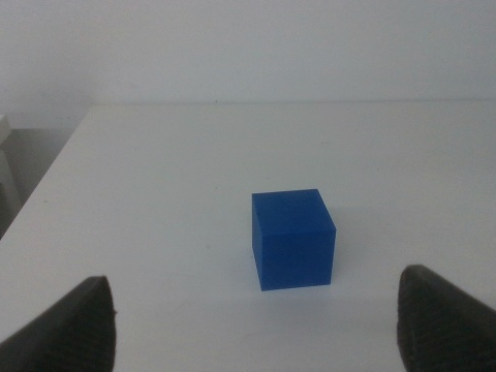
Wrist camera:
Input: How far do the arm's fingertips sit from the blue cube near (292,237)? Answer in cm. Round it. Reply in plain English.
Output: 19 cm.
